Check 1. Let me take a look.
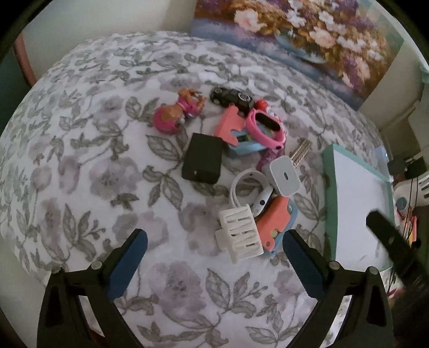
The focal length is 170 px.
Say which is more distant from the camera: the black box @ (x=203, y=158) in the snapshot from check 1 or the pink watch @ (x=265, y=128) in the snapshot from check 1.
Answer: the pink watch
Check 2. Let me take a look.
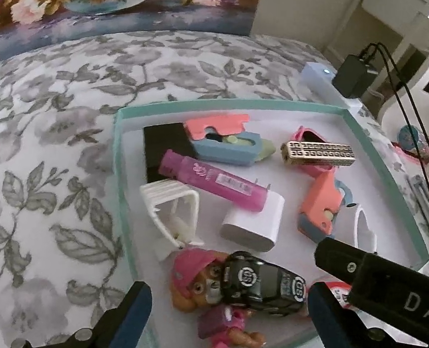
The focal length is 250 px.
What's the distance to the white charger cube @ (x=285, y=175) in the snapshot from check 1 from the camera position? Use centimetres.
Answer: 16.2 centimeters
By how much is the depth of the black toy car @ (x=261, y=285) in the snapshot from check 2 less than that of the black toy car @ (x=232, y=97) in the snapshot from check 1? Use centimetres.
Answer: 9.2 centimeters
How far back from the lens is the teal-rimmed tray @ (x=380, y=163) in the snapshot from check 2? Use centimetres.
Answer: 25.8 centimeters
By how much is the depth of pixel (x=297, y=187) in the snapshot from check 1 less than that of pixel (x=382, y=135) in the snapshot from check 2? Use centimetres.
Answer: 19.2 centimeters
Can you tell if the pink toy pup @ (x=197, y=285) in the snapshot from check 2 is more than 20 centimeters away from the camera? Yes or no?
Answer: no
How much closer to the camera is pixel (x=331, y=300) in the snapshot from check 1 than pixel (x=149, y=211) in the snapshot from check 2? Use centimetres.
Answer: 9.2 centimeters
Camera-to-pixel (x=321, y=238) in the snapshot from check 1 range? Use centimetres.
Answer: 19.8 centimeters
